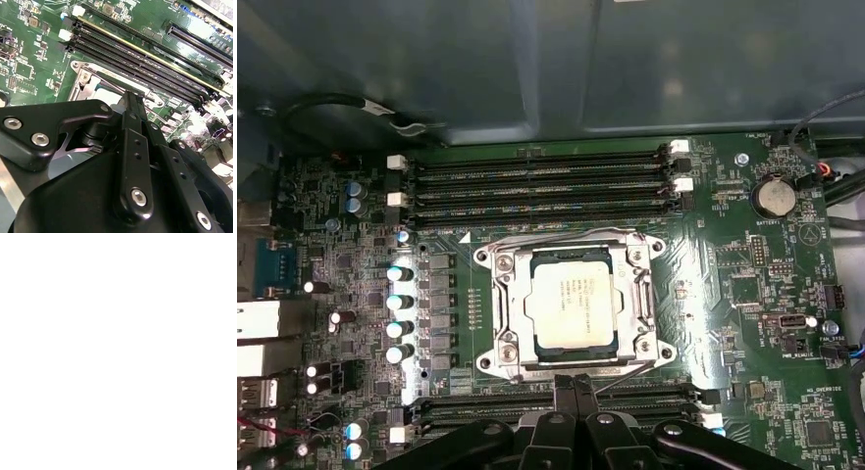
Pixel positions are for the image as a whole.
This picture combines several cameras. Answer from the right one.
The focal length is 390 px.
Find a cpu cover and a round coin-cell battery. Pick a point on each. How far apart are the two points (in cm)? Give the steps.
Cpu cover: pixel (506, 295), depth ~ 20.1 cm
Round coin-cell battery: pixel (773, 197), depth ~ 20.7 cm
Offset in the image plane ~ 15.1 cm
Depth offset = 20.7 - 20.1 = 0.6 cm
Total distance = sqrt(offset in the image plane**2 + depth offset**2) = sqrt(15.1**2 + 0.6**2) = 15.1 cm
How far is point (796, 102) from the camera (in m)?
0.191
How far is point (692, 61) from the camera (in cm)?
15.2
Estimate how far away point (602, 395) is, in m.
0.195
